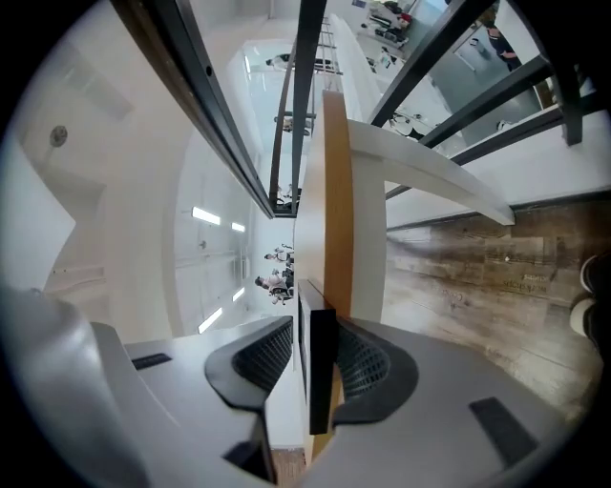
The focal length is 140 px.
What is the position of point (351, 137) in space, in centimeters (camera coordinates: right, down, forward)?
(4.6, -11.4, 13.0)

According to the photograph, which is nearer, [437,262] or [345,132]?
[345,132]

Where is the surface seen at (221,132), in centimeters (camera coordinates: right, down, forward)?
(-21.1, -27.3, 26.9)

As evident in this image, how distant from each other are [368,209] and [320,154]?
0.074 m

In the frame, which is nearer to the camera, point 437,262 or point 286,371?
point 437,262

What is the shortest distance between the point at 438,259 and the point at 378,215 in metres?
0.808

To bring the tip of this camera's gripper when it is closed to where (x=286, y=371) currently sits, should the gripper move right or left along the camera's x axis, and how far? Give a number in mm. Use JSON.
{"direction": "left", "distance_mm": 594}

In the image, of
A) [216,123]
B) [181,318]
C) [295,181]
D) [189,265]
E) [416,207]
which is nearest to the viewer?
[216,123]

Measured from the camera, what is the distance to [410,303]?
2.585 ft

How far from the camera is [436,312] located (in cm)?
58.2

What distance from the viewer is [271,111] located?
13.625 ft

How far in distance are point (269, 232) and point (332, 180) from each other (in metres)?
6.687

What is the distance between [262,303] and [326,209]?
7.506m

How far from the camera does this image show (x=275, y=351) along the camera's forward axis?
3.50 inches

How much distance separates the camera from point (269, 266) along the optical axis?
6530mm

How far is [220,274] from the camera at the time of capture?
483.3cm

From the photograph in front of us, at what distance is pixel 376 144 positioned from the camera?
0.134 metres

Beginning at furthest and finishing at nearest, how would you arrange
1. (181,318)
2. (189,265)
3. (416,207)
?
(189,265) → (181,318) → (416,207)

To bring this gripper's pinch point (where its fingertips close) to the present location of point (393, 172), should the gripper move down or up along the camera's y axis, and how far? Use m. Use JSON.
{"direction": "up", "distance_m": 0.144}

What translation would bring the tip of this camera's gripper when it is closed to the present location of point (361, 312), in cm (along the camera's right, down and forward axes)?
(6.2, 1.8, 3.2)

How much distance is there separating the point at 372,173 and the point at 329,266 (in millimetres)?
110

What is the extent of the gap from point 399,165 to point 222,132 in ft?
1.261

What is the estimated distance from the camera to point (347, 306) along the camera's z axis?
0.114 m

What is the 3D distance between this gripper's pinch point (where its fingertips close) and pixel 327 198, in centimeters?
9.3

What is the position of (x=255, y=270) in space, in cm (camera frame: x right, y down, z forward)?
(-249.4, 121.9, 652.2)

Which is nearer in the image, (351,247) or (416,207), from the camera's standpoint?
(351,247)

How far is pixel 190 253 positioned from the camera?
10.929ft
